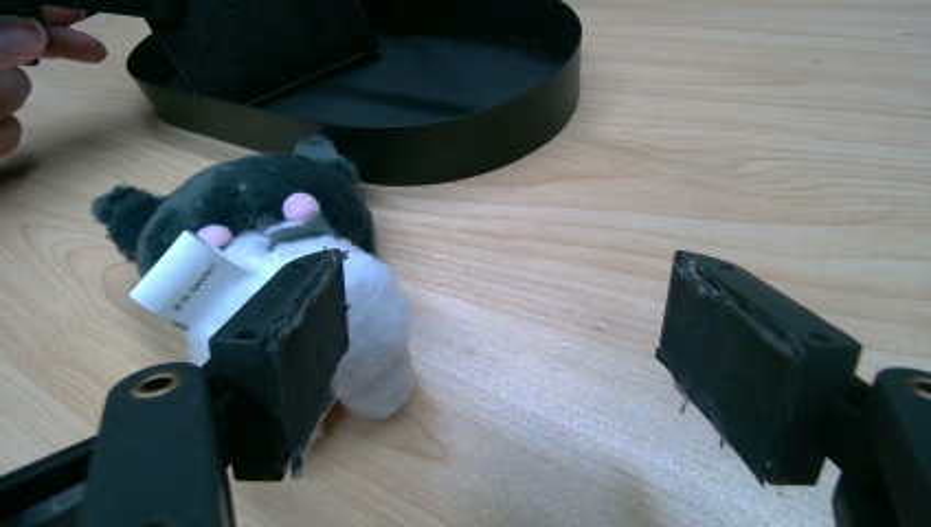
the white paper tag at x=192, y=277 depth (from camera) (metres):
0.100
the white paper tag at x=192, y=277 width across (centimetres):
1.8
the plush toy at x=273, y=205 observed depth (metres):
0.139
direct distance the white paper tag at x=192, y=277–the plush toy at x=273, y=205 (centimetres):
4.4
